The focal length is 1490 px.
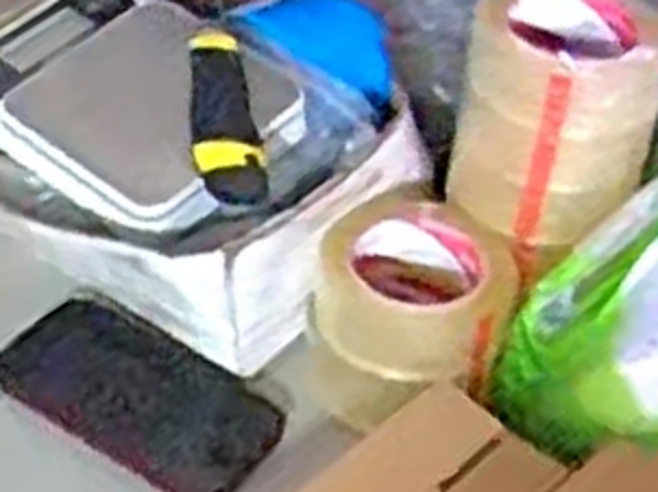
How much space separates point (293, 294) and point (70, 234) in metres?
0.141

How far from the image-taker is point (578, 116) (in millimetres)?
843

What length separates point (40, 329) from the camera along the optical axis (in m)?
0.880

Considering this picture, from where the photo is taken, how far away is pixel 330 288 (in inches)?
33.90

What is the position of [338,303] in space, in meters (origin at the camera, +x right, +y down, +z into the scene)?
(0.006, 0.033, 0.864)

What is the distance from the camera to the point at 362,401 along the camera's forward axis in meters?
0.870

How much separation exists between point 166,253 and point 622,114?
0.274m

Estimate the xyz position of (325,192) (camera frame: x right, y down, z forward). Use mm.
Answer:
(-2, -32, 879)

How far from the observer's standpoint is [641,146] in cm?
90.0

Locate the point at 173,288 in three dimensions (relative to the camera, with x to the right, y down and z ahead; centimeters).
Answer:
(-8.9, 2.4, 85.7)

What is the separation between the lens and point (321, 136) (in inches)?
36.04

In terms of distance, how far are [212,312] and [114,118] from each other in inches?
5.64

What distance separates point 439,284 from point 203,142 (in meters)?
0.163

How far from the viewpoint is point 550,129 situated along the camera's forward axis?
33.43 inches

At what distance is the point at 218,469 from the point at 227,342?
0.071m

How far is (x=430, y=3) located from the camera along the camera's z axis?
113.6cm

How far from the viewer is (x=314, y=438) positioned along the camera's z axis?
2.858 ft

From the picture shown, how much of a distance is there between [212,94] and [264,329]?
153 mm
